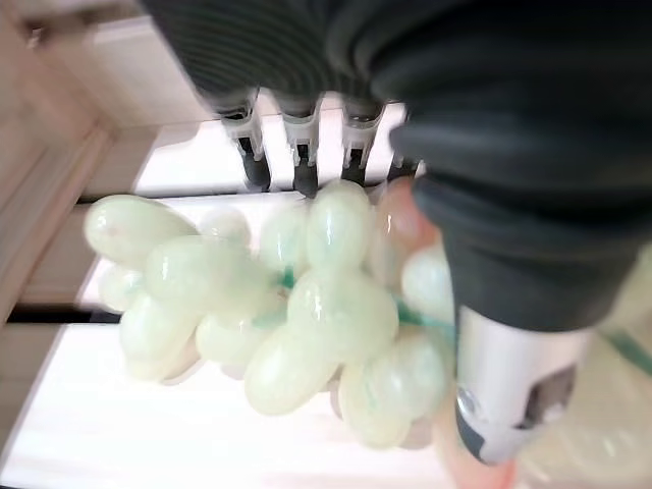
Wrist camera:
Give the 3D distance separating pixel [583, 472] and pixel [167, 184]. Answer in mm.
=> I'd say 254 millimeters.
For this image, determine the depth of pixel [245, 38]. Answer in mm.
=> Estimated at 68 millimeters.
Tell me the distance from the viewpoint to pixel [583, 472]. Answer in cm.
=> 10.3 centimeters or so.
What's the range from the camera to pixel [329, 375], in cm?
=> Pixel [329, 375] sits about 10.6 centimeters away.
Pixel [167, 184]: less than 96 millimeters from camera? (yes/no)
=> No.
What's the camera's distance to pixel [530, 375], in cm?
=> 6.8 centimeters, roughly.
